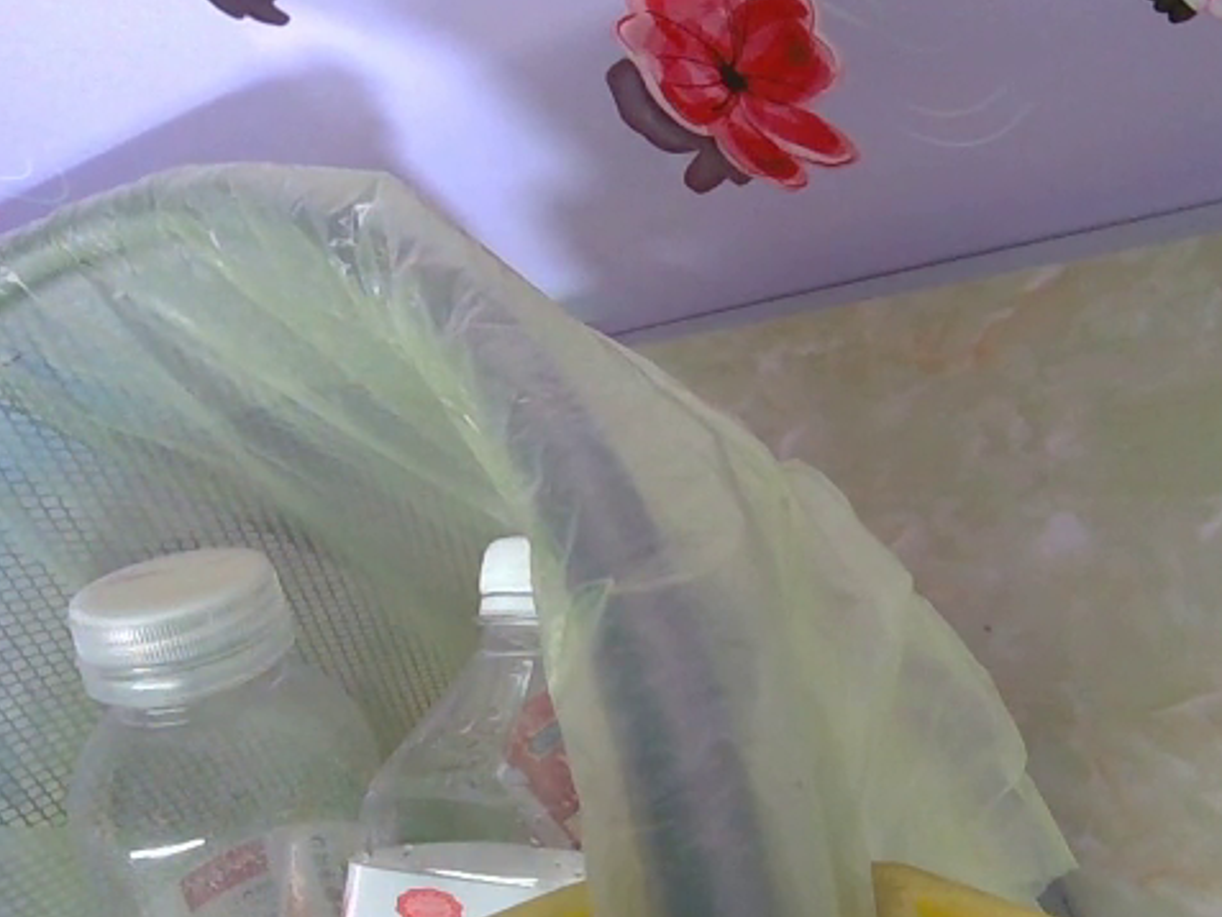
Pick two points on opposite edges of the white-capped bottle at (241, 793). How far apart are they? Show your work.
Actual span ≈ 6.4 cm
Edge pixels: (80, 839), (376, 755)
Span in pixels = √((376 - 80)² + (839 - 755)²) = 308 px
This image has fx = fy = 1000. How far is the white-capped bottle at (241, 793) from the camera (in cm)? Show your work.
Distance from the camera = focal length × actual span / span in pixels = 1000 × 6.4 / 308 = 20.8 cm
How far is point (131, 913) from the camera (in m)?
0.209
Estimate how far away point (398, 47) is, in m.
0.362
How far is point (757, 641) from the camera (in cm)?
7.4
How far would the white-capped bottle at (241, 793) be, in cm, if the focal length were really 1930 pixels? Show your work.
Distance from the camera = focal length × actual span / span in pixels = 1930 × 6.4 / 308 = 40.1 cm
